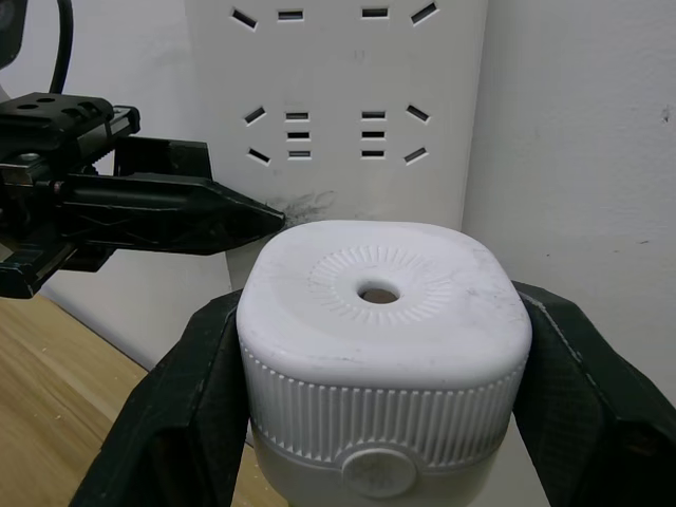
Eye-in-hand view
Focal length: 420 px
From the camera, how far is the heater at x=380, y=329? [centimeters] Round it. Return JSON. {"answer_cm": 7}
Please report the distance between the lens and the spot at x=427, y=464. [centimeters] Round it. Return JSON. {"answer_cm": 7}
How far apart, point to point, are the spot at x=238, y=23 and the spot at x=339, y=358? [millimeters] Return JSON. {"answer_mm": 99}
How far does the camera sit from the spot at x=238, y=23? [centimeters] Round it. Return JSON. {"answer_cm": 11}
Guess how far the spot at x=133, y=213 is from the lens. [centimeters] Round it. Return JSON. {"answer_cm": 13}
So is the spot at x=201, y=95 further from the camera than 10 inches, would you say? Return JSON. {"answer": false}
